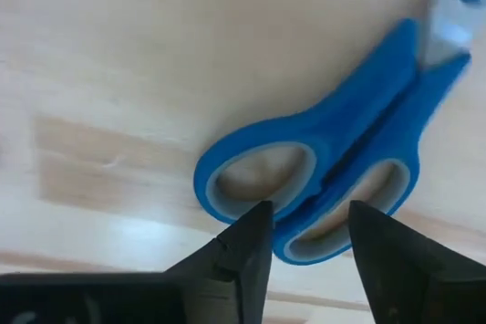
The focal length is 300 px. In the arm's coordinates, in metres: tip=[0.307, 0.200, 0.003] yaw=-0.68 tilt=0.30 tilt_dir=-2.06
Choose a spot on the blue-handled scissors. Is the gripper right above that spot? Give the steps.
Blue-handled scissors: at (330, 181)
Spot straight below the gripper: (310, 205)
Gap right in the image ≈ 0.007 m
Gap up in the image ≈ 0.010 m
Image right, in the arm's axes = (cos(yaw), sin(yaw)) = (cos(-0.68), sin(-0.68)) = (0.778, -0.629)
Image up, in the arm's axes = (-sin(yaw), cos(yaw)) = (0.629, 0.778)
Move = gap right · image right + gap up · image up = 0.007 · (0.778, -0.629) + 0.010 · (0.629, 0.778) = (0.012, 0.003) m
Target = tip + move = (0.307, 0.200) + (0.012, 0.003) = (0.319, 0.203) m
Distance to move = √(0.012² + 0.003²) = 0.012 m
Lined up (within 0.02 m)? 0.012 < 0.02, so yes
